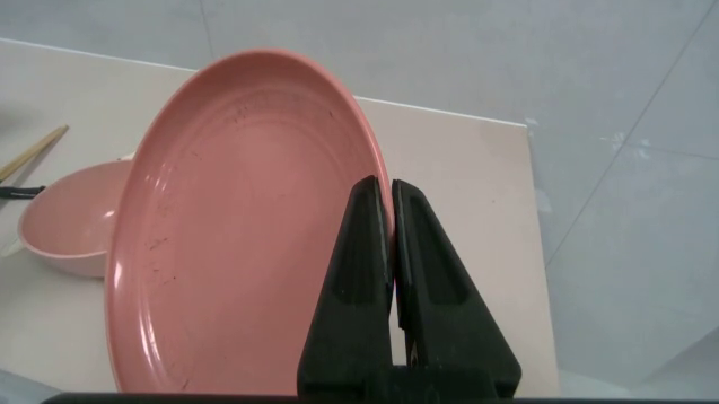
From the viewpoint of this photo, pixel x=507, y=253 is 0.477 metres away.
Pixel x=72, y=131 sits 0.626 metres from the camera.
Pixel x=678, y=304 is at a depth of 0.857 metres.
